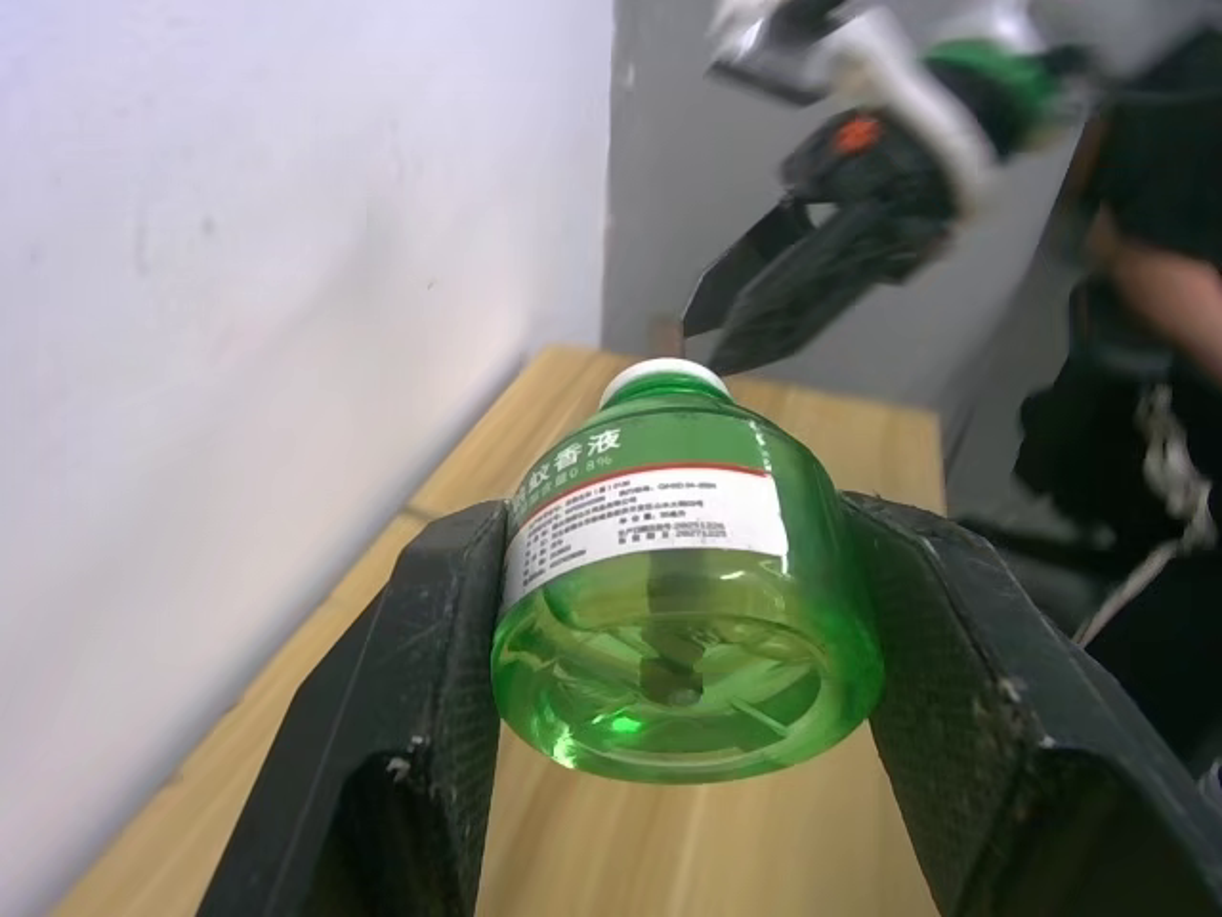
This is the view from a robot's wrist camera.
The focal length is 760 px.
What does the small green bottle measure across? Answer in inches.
1.5 inches
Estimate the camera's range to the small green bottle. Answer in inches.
2.9 inches
